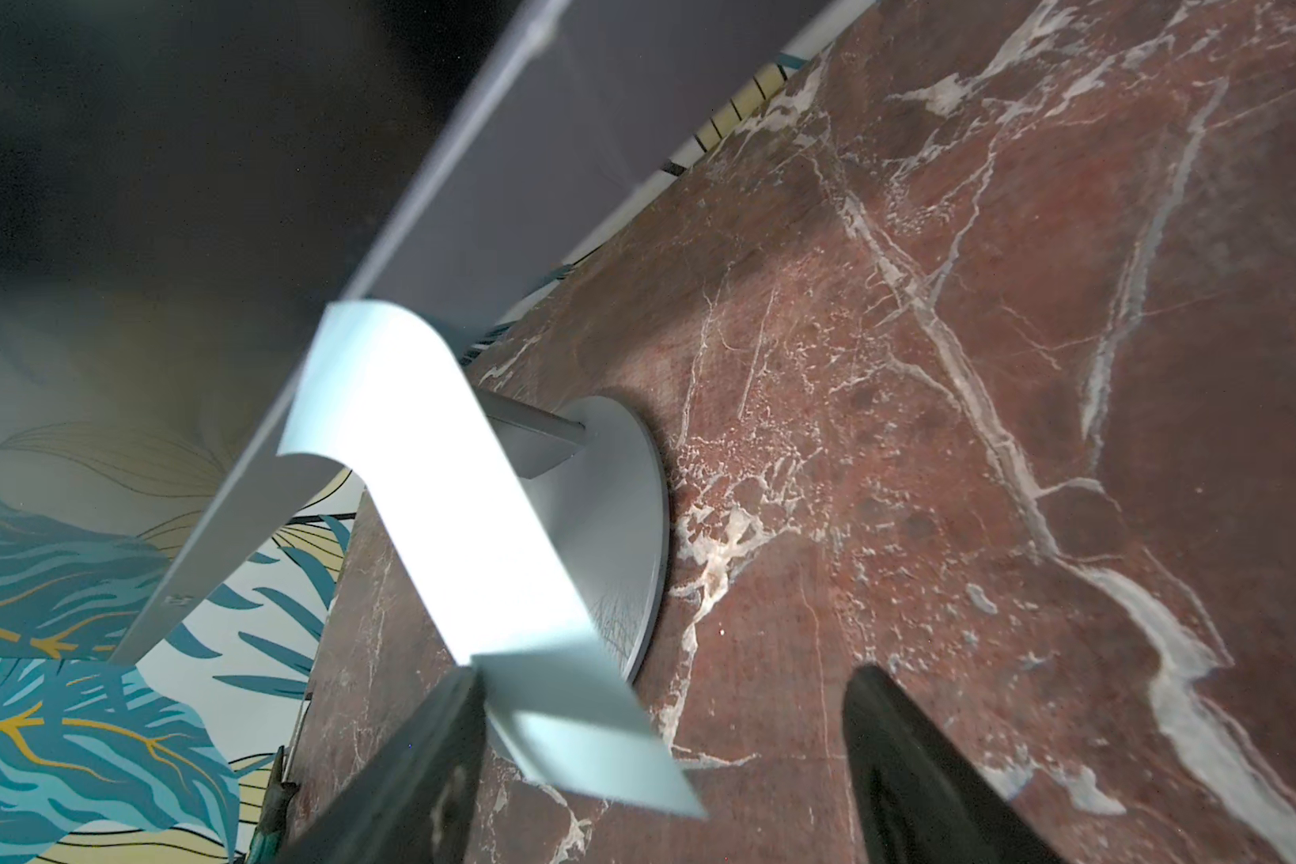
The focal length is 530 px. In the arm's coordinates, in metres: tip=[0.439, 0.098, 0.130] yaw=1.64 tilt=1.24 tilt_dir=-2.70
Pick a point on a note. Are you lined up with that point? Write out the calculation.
Note: pixel (458, 514)
Spot straight below the gripper: (664, 691)
Offset right in the picture ≈ 0.002 m
Offset up in the picture ≈ 0.017 m
Picture right, in the arm's axes = (cos(yaw), sin(yaw)) = (cos(1.64), sin(1.64)) = (-0.069, 0.998)
Picture up, in the arm's axes = (-sin(yaw), cos(yaw)) = (-0.998, -0.069)
Move = offset right × picture right + offset up × picture up = 0.002 × (-0.069, 0.998) + 0.017 × (-0.998, -0.069) = (-0.017, 0.001) m
Target = tip + move = (0.439, 0.098) + (-0.017, 0.001) = (0.422, 0.099) m
Distance to move = √((-0.017)² + 0.001²) = 0.017 m
Lined up (within 0.02 m)? 0.017 < 0.02, so yes
